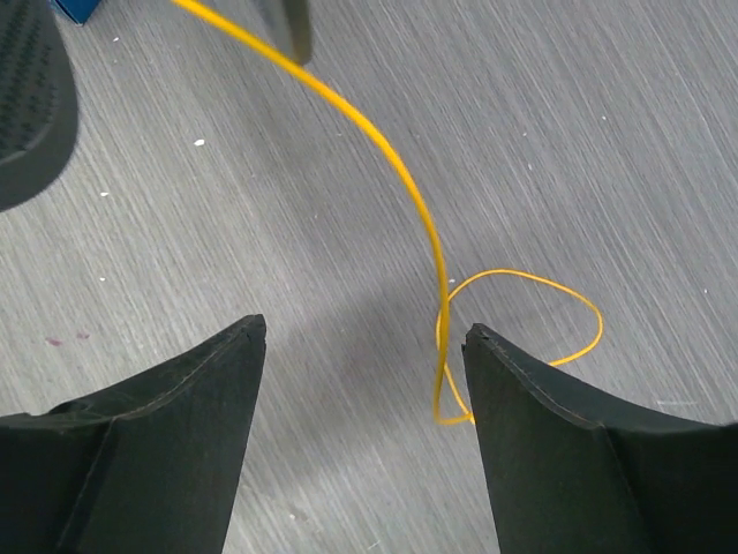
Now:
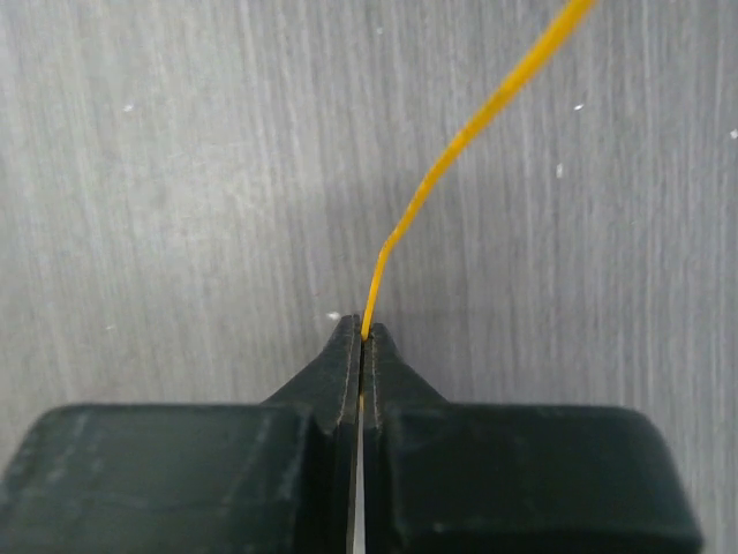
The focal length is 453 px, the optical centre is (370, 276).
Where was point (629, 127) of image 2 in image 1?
[552, 133]
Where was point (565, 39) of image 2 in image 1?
[504, 106]
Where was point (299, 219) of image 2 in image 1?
[416, 238]
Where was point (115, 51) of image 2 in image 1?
[301, 192]
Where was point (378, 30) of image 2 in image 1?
[417, 136]
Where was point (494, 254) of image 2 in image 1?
[517, 218]
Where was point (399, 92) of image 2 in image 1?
[438, 160]
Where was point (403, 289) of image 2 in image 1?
[480, 253]
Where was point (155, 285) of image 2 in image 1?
[358, 299]
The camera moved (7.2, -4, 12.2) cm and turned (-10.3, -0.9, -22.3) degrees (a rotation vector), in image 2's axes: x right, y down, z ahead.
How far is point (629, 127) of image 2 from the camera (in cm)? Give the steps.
Same point in image 1: (552, 133)
Lens distortion: small
Corrected for the turn = (552, 133) rotated by (10.3, 0.9, 22.3) degrees = (631, 128)
Disparity in x = 631 - 629 = 2 px, too small to triangulate
Depth ≈ 15.3 cm
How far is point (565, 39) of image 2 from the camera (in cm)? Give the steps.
Same point in image 1: (504, 106)
Lens distortion: small
Corrected for the turn = (504, 106) rotated by (10.3, 0.9, 22.3) degrees = (598, 79)
Disparity in y = 79 - 39 = 40 px
Pixels from centre = 79 - 276 = -197 px
Depth = (focal length × move down - pixels from centre × move ahead) / disparity = (453 × (-4) - (-197) × 12.2) / 40 = (-1812 - (-2403.4)) / 40 = 591.4 / 40 = 14.8 cm
